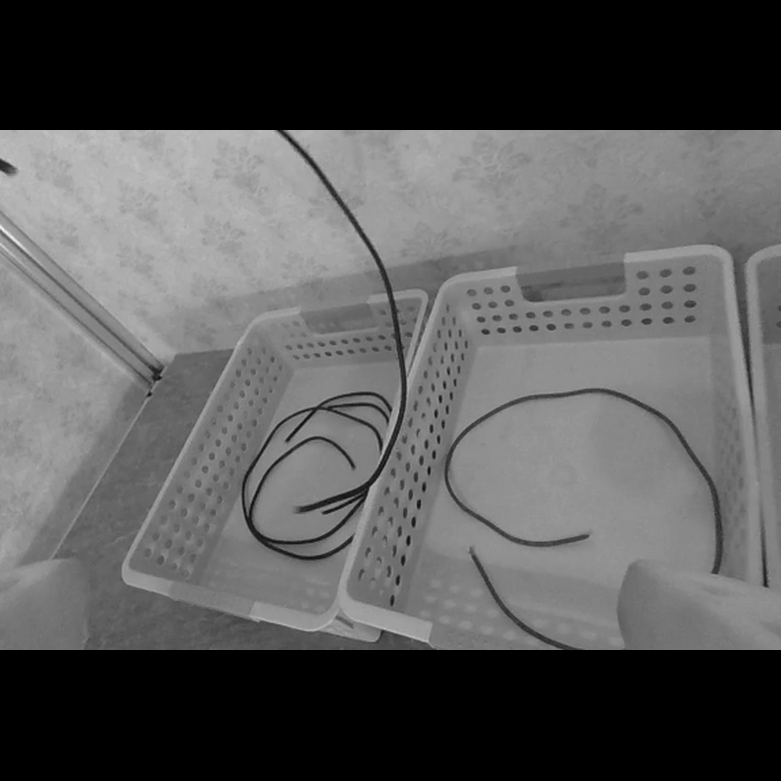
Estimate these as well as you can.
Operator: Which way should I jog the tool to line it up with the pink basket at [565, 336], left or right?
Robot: right
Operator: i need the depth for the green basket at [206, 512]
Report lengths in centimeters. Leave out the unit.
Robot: 49.5
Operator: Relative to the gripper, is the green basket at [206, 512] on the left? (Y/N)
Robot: Y
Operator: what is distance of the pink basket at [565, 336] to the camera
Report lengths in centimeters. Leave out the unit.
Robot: 45.9
